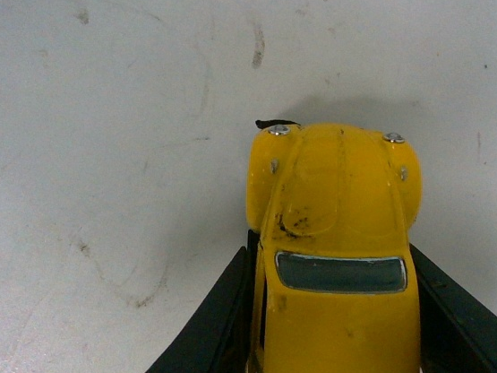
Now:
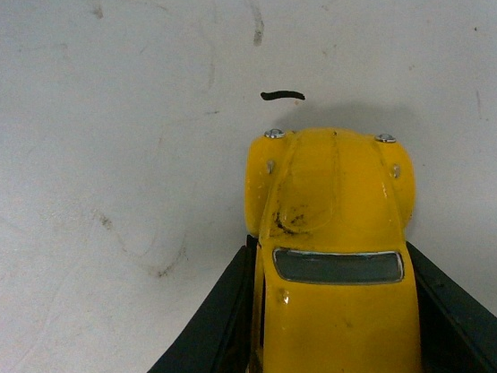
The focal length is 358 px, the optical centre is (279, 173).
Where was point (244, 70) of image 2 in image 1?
[239, 94]
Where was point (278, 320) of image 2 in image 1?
moved
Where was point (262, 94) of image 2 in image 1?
[257, 122]
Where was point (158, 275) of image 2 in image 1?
[137, 305]
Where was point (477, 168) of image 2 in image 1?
[468, 212]
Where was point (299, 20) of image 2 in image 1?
[303, 42]
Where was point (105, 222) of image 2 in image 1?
[83, 249]
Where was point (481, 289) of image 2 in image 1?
hidden
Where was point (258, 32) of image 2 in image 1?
[258, 53]
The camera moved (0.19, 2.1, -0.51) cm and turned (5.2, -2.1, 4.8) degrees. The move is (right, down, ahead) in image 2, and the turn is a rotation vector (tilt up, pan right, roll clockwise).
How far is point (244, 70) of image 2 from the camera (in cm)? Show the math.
In image 1: (239, 94)
Lens distortion: small
Corrected for the turn = (239, 94) rotated by (-5.2, 2.1, -4.8) degrees = (248, 131)
Parallax in y = 131 - 70 = 61 px
Pixels from centre = 131 - 173 = -42 px
Depth = (focal length * move down - pixels from centre * move ahead) / parallax = (358 * 2.1 - (-42) * (-0.51)) / 61 = (751.8 - 21.42) / 61 = 730.38 / 61 = 12.0 cm
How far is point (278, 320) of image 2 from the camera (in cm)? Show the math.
In image 1: it moved, so can't triangulate
Estimated depth ~ 7.3 cm
